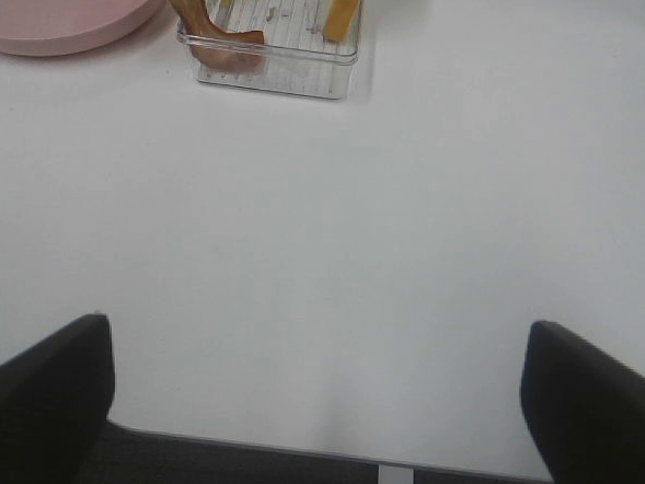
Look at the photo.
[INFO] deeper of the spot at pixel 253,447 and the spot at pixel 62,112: The spot at pixel 62,112.
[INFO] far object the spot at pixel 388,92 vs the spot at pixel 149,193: The spot at pixel 388,92.
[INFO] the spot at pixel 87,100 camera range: 41.2 centimeters.
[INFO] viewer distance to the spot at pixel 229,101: 42.1 centimeters.
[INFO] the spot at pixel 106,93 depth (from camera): 41.6 centimeters.
